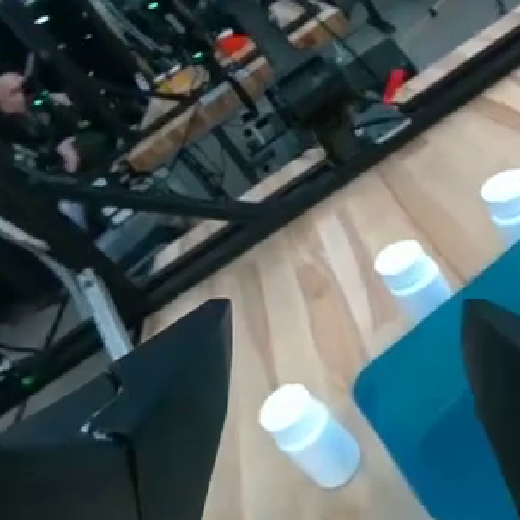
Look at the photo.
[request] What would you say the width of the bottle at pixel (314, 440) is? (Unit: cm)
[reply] 3.8 centimetres
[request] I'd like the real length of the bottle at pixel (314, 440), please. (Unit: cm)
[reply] 8.0 centimetres
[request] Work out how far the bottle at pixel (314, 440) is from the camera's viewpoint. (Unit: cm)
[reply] 36.4 centimetres
